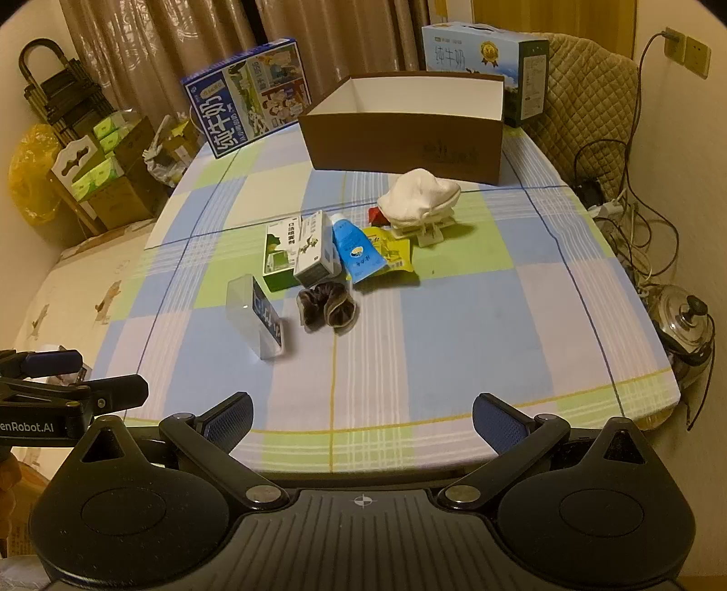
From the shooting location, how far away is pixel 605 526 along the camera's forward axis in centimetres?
3.9

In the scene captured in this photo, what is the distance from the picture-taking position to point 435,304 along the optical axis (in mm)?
387

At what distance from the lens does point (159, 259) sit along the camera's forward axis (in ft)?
1.796

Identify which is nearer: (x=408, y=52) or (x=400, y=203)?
(x=400, y=203)

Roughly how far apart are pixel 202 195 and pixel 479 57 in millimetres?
666

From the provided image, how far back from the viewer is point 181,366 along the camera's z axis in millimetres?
397

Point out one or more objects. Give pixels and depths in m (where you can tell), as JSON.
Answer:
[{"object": "open brown box", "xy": [405, 140], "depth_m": 0.488}, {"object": "clear plastic case", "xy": [255, 315]}, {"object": "checked tablecloth", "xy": [476, 328], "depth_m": 0.358}, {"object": "padded chair", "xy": [586, 100], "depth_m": 0.643}, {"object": "blue tube", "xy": [356, 254], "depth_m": 0.427}, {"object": "green box", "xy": [277, 254], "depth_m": 0.441}]

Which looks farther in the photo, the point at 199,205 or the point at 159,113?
the point at 159,113

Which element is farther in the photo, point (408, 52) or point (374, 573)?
point (408, 52)

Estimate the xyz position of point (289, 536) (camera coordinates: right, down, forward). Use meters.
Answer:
(-0.012, 0.036, 0.046)

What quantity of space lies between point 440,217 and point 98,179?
134.9cm

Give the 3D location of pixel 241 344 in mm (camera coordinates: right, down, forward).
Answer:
(-149, 36, 400)

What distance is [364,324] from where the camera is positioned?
0.387 metres

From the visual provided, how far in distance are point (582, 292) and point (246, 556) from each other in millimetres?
431

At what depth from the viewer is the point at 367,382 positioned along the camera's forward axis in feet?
1.126

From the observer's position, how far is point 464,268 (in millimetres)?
411

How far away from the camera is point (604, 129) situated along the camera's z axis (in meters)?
0.687

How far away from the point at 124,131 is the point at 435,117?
151.5 centimetres
